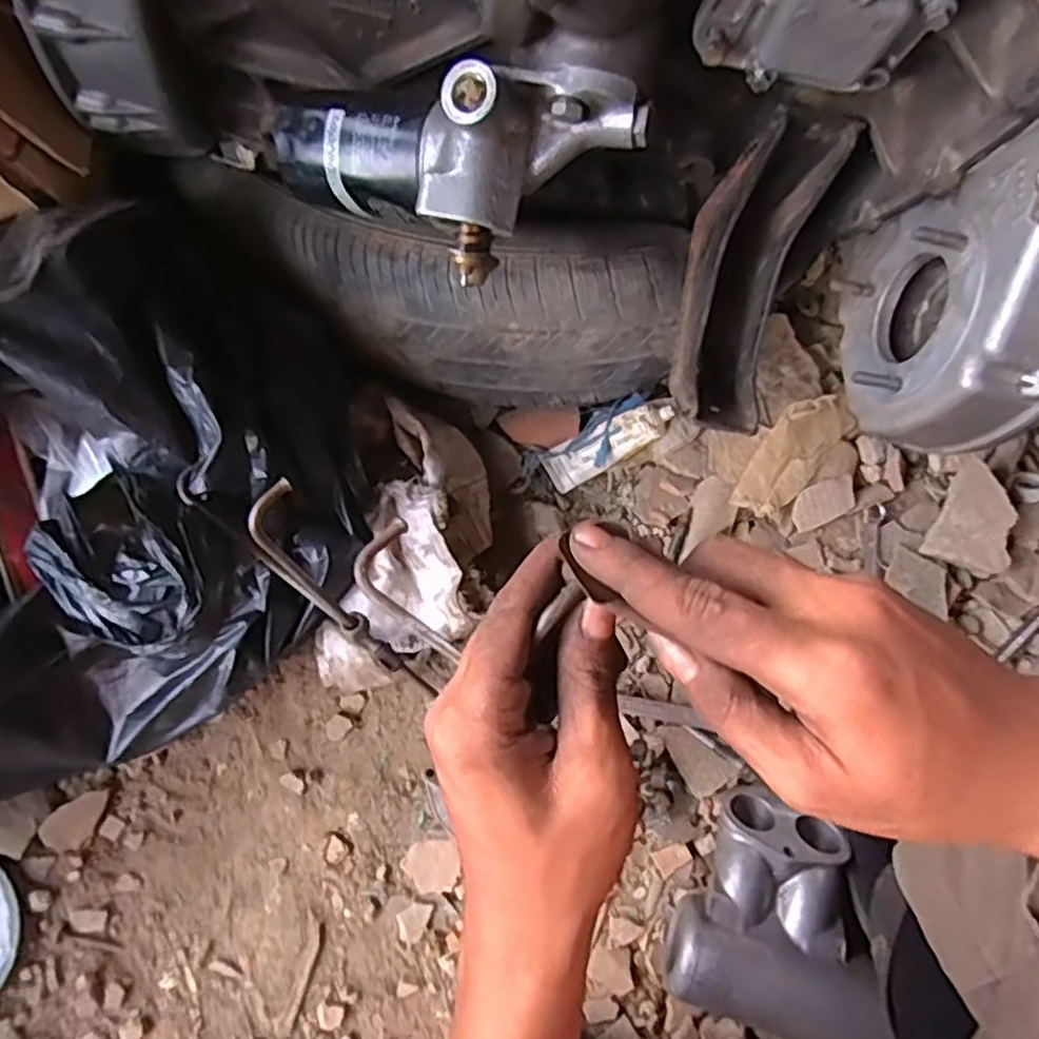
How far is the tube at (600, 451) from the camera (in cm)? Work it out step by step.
Edges: (547, 474), (672, 401)
Real span ≈ 13.5 cm
Span in the image = sqrt((672 - 547)^2 + (474 - 401)^2) = 145 px
Focal length ≈ 730 px
Depth = focal length * real span / span in the image = 730 * 13.5 / 145 = 68.0 cm
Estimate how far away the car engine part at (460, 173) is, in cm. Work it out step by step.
Edges: (292, 192), (647, 103)
Real span ≈ 21.9 cm
Span in the image = sqrt((647 - 292)^2 + (192 - 103)^2) = 366 px
Depth = focal length * real span / span in the image = 730 * 21.9 / 366 = 43.7 cm
